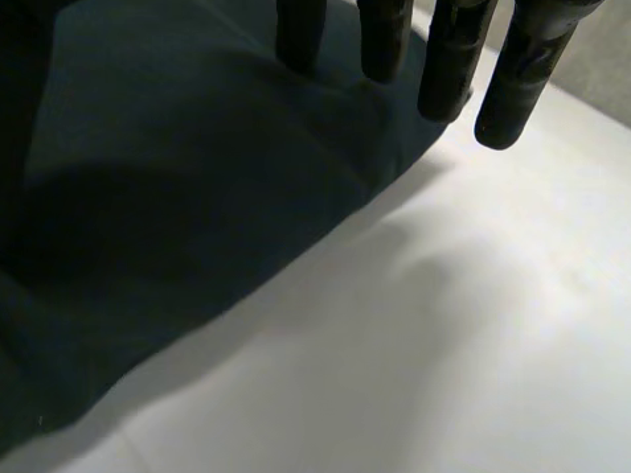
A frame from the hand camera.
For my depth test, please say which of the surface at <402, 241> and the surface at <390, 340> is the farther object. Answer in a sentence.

The surface at <402, 241> is farther.

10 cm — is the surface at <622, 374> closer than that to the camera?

No.

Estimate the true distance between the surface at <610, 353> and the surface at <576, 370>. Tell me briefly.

Roughly 2.9 cm in a straight line.

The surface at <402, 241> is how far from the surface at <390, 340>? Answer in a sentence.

I'd say 6.9 cm.

